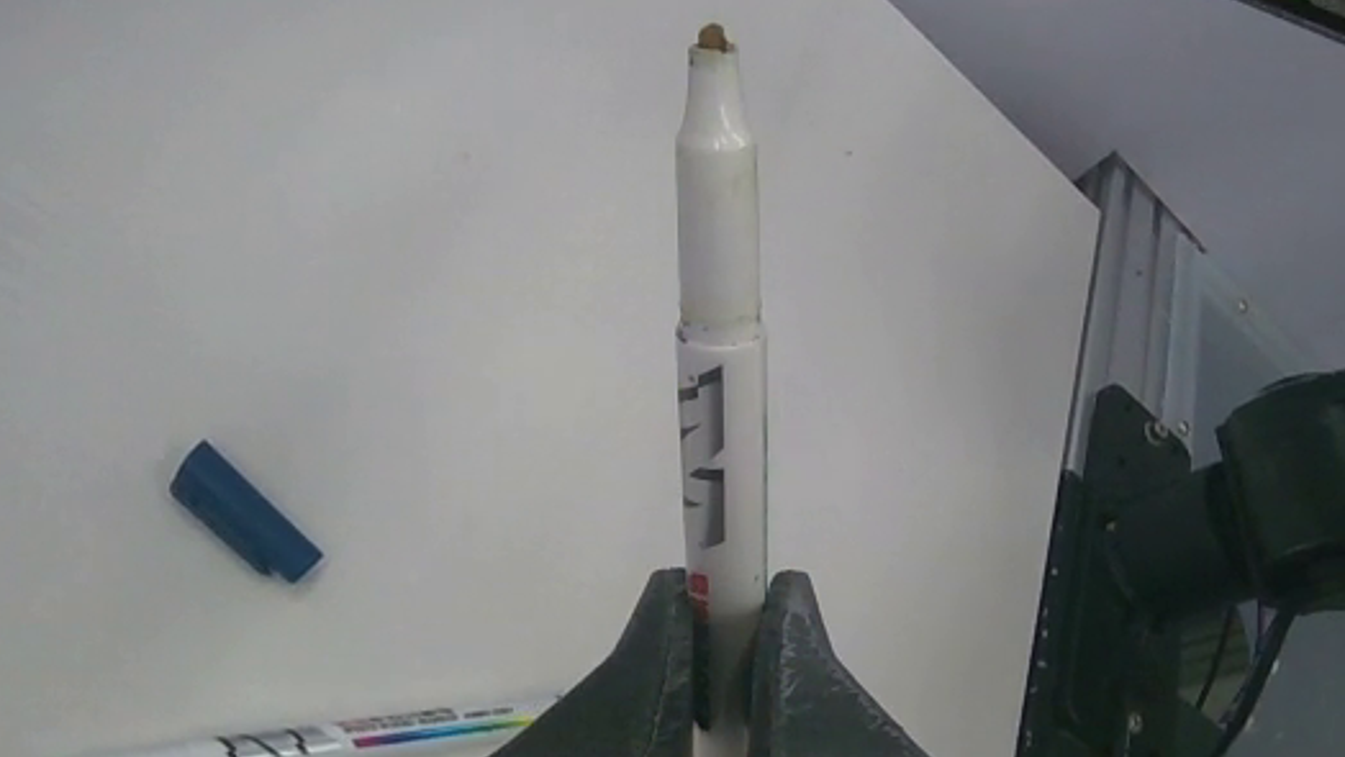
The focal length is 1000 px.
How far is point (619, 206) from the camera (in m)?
0.381
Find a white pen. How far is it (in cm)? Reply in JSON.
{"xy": [719, 368], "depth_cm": 10.6}
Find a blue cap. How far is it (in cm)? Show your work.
Pixel: (206, 483)
Opposite edges: (184, 463), (302, 577)
Size in pixels = √((302 - 184)² + (577 - 463)²) = 164 px
Physical size ≈ 4.0 cm
Depth = focal length × physical size / size in pixels = 1000 × 4.0 / 164 = 24.4 cm
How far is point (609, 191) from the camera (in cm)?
38.1
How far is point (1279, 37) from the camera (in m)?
0.572
